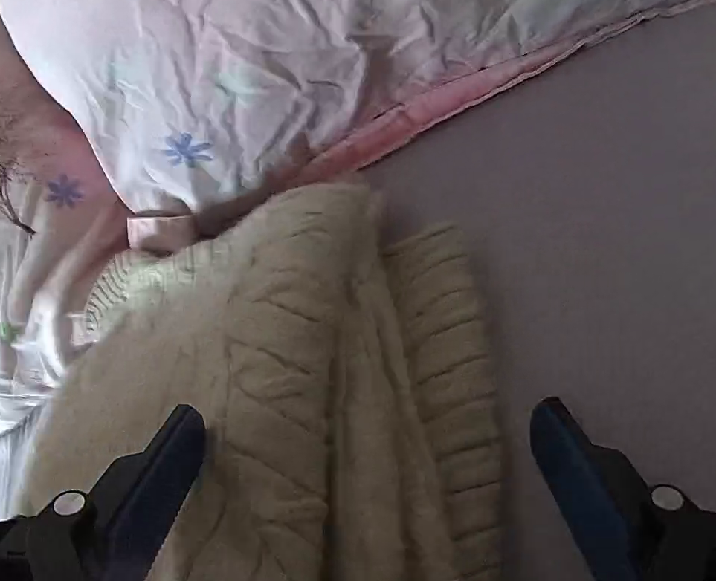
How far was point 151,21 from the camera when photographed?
6.39 inches

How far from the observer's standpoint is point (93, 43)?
6.73 inches

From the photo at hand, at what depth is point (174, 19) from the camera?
0.532 ft

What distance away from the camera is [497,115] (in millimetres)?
213

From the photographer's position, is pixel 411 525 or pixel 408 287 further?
pixel 408 287

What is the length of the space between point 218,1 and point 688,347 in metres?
0.213

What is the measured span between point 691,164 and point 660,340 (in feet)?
0.242

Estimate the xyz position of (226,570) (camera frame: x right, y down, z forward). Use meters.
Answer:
(-0.032, 0.067, 0.092)

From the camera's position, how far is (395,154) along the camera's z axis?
0.244m

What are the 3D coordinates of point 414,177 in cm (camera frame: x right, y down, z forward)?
(2.8, -5.7, 22.5)

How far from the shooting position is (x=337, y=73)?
0.636ft

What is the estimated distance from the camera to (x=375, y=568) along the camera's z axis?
0.103 m

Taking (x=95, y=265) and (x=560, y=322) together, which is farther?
(x=95, y=265)

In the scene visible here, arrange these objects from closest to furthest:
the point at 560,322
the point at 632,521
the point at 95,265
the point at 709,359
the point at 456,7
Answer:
the point at 632,521, the point at 709,359, the point at 560,322, the point at 456,7, the point at 95,265

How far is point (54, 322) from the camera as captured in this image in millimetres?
292

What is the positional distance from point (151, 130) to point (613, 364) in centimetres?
22.8

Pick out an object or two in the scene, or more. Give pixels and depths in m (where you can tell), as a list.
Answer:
- sweater [296,432]: 0.119 m
- ribbed band [452,365]

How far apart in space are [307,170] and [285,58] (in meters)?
0.078
